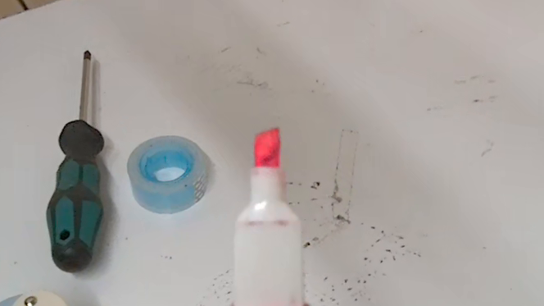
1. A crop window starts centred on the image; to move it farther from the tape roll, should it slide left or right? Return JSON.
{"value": "right"}
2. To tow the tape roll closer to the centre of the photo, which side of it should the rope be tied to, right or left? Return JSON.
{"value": "right"}
